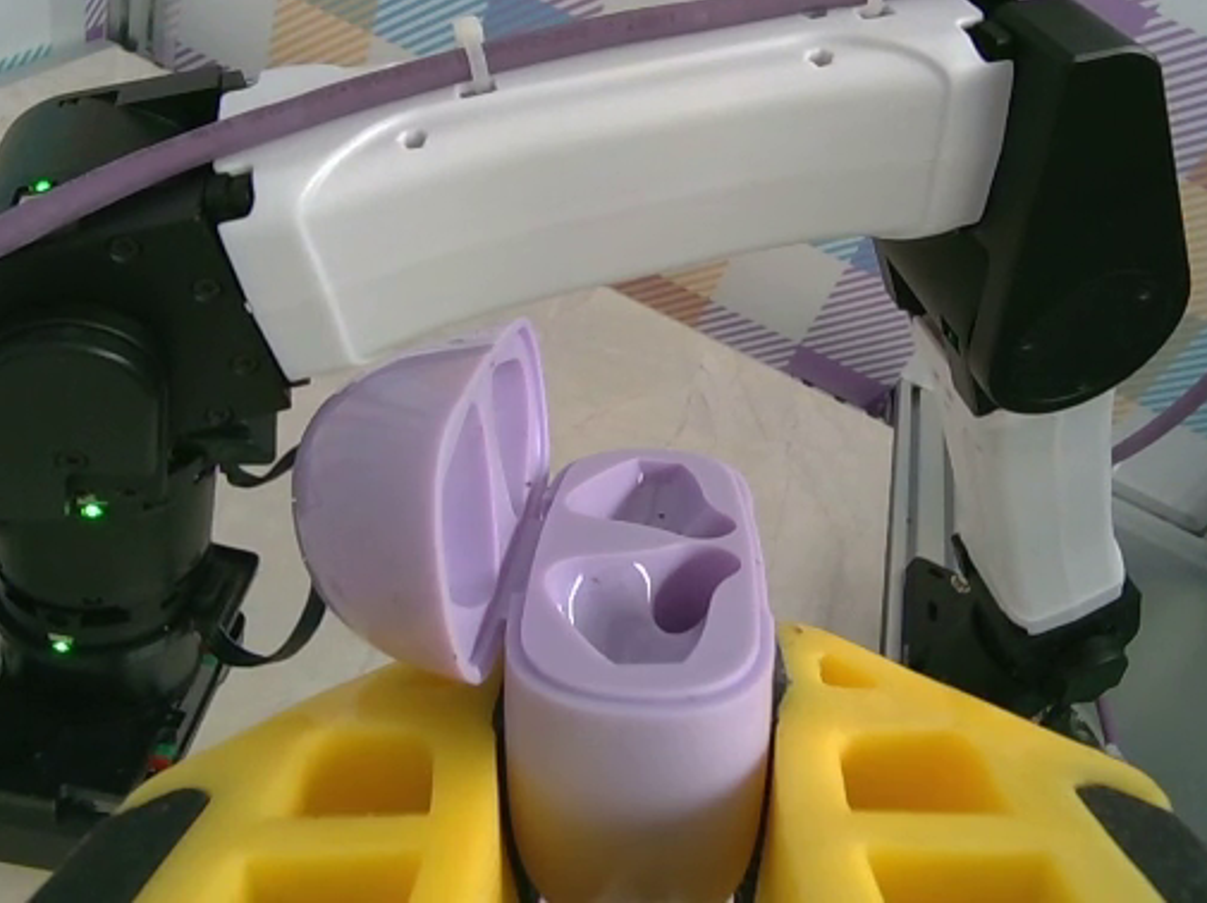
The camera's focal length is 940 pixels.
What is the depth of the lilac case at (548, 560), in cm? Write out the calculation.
Actual size ≈ 4.6 cm
Edge pixels: (399, 359), (754, 836)
Apparent size = √((754 − 399)² + (836 − 359)²) = 595 px
Distance = focal length × actual size / apparent size = 940 × 4.6 / 595 = 7.3 cm
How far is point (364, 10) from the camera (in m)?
0.77
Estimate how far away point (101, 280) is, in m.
0.19
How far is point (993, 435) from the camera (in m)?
0.33
